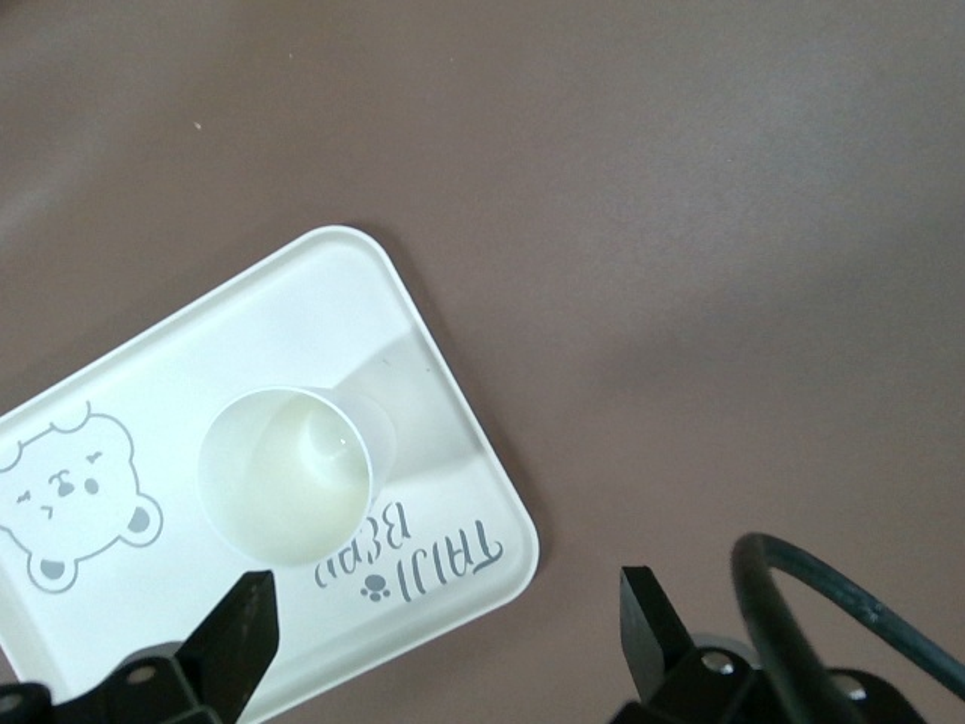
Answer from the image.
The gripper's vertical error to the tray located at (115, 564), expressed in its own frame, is 77 millimeters down.
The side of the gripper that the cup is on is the left.
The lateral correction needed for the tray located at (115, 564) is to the left.
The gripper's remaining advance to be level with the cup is 147 millimeters.
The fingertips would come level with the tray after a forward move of 169 millimeters.
